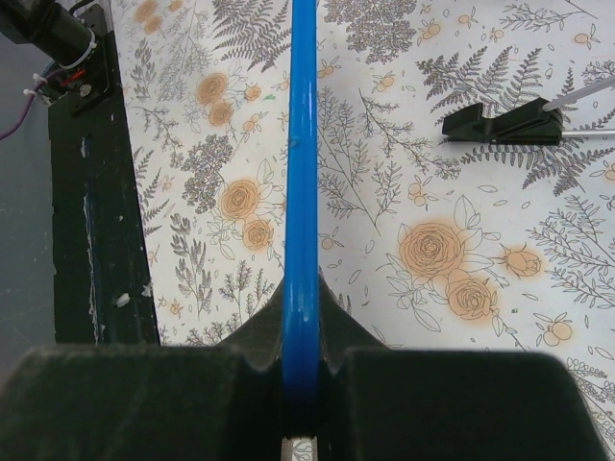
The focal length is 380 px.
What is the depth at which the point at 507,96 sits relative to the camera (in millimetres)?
275

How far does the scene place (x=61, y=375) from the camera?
0.04 metres

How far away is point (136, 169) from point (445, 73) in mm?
319

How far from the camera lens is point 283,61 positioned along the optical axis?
37.4cm

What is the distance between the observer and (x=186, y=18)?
0.46m

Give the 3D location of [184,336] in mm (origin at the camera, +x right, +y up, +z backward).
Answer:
(-102, -85, -314)

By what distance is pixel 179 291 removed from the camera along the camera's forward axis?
1.087 feet

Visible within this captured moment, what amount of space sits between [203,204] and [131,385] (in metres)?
0.33

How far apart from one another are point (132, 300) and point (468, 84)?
34.4 cm

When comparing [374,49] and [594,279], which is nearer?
[594,279]

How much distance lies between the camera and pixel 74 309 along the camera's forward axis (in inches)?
14.74

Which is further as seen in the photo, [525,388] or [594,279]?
[594,279]

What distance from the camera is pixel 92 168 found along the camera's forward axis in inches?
17.27

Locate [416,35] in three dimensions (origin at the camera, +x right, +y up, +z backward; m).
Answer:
(0.094, 0.173, -0.324)

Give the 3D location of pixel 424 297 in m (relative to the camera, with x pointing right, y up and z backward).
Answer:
(0.078, -0.042, -0.252)

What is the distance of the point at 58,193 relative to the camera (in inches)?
17.67

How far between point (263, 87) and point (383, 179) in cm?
16.6

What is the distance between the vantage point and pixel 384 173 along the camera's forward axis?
0.960 feet

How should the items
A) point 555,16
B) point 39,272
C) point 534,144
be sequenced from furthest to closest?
point 39,272 → point 555,16 → point 534,144

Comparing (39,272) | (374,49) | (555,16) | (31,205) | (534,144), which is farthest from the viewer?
(31,205)

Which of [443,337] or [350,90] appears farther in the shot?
[350,90]

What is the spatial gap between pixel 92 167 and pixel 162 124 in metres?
0.10

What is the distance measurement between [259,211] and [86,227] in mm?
218
